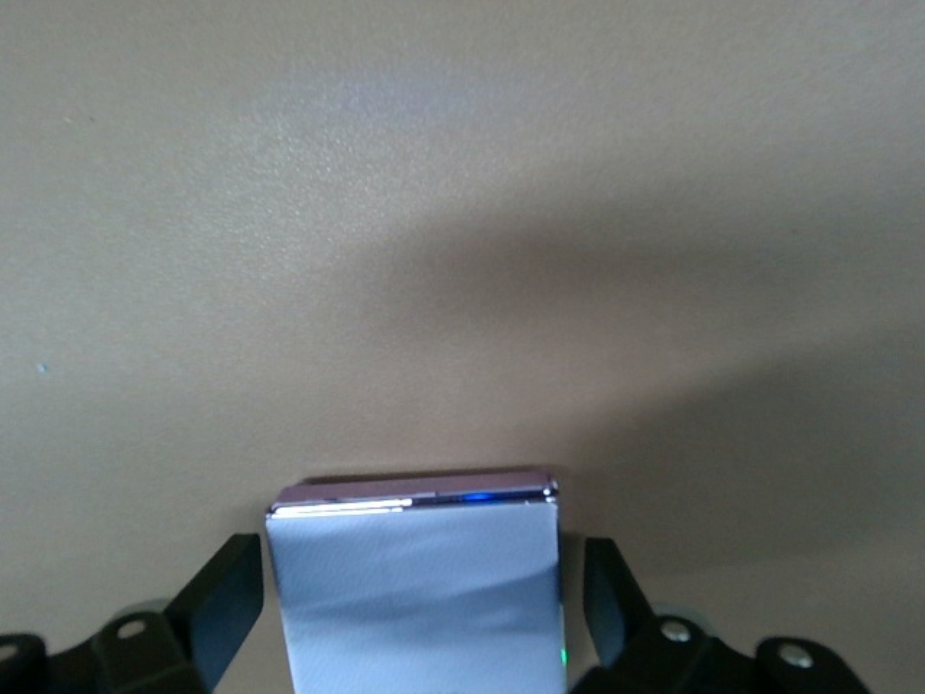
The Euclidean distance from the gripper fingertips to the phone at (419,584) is 2cm.
